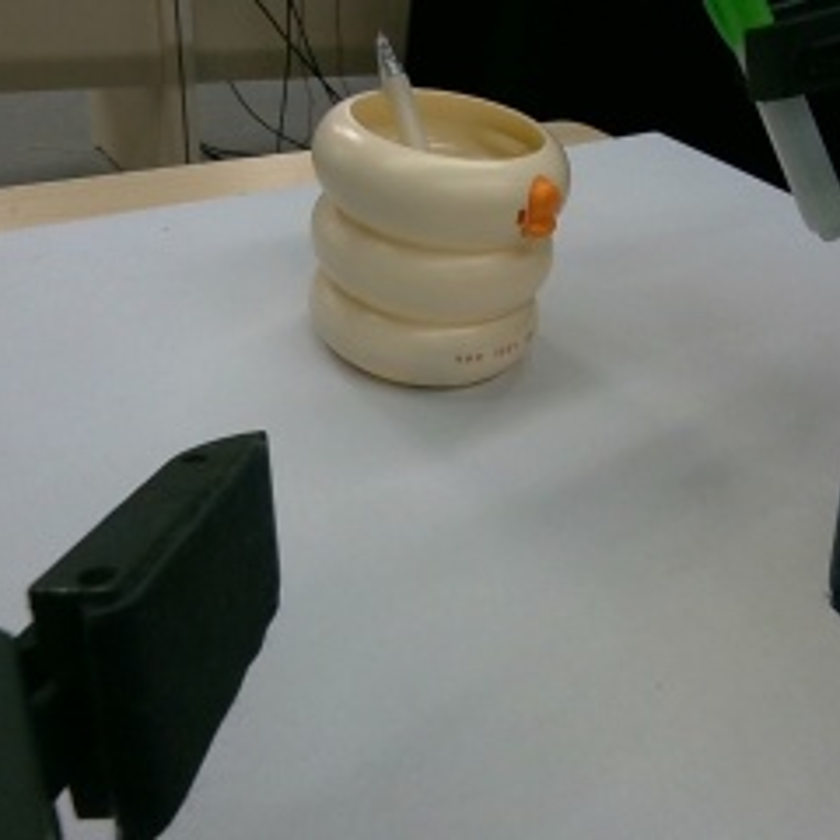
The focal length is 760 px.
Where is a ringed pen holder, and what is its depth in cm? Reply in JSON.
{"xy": [439, 215], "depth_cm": 26.9}
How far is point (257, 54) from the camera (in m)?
1.65
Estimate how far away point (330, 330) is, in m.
0.32
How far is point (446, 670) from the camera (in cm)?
22.2
